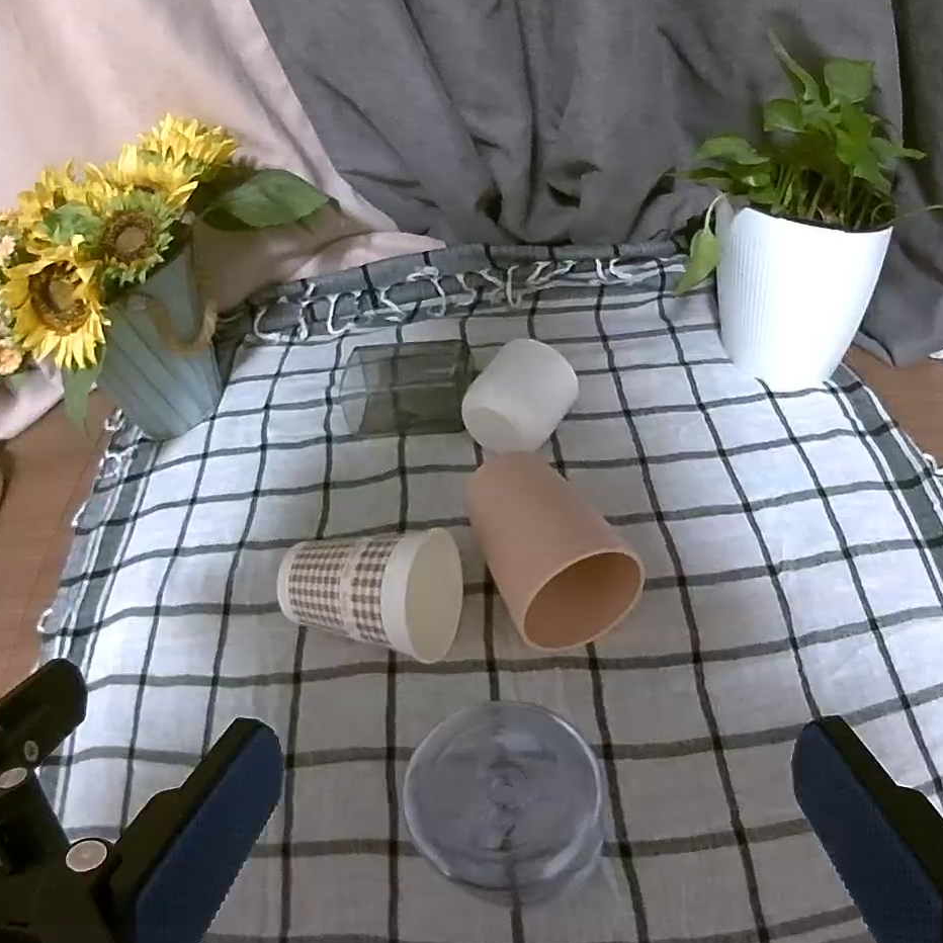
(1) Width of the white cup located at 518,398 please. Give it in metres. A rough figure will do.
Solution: 0.08 metres
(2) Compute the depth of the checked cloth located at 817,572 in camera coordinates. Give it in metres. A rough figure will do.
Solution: 0.37 metres
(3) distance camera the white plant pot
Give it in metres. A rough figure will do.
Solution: 0.40 metres
